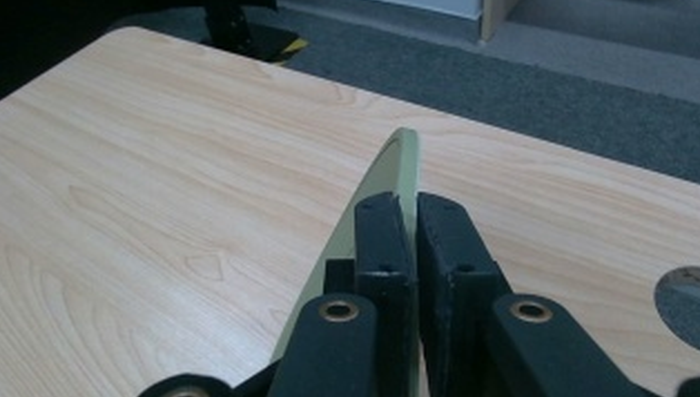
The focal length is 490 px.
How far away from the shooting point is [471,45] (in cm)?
142.3

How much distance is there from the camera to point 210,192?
329mm

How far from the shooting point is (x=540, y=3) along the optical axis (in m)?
1.53

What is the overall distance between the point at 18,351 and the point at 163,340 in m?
0.08

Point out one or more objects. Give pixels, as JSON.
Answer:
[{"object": "plate", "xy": [395, 175]}]

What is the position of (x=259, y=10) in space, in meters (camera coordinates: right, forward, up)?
(-0.319, 1.730, 0.668)

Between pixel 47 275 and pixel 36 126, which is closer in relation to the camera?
pixel 47 275

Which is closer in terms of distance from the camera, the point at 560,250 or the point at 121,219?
the point at 560,250

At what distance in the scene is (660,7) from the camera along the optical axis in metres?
1.43

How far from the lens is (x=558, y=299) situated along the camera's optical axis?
245 millimetres

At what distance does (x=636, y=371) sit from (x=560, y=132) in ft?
3.37

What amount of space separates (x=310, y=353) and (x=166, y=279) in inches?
9.76

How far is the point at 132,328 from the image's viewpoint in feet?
0.87

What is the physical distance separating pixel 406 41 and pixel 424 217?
147.7cm

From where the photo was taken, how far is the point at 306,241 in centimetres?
29.0

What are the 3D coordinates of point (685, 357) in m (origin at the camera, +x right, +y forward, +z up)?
(0.155, 0.218, -0.074)

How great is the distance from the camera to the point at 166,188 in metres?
0.34

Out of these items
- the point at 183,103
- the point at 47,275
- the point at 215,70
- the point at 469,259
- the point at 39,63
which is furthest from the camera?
the point at 39,63
